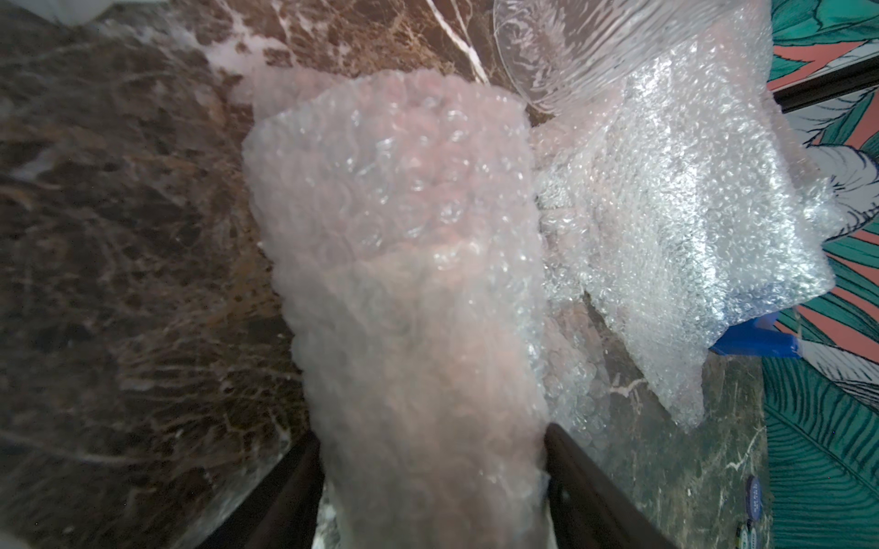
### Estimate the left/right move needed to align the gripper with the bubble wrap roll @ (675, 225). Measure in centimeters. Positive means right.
22.0

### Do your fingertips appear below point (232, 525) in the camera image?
no

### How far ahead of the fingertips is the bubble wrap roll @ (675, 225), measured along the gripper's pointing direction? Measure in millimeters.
200

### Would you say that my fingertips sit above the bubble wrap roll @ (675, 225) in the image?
no

